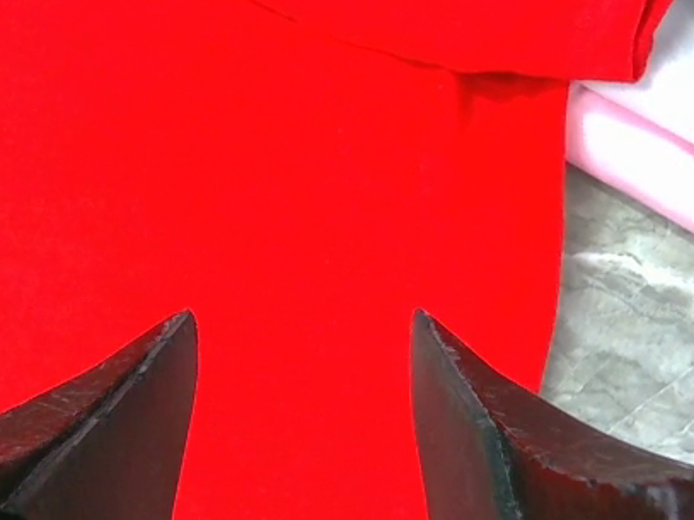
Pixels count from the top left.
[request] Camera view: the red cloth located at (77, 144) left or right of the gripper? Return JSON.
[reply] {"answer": "left"}
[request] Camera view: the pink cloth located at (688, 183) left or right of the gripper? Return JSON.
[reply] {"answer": "right"}
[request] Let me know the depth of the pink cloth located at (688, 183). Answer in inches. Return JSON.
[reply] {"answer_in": 8.3}
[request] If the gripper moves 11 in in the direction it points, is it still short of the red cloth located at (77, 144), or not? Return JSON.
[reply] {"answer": false}
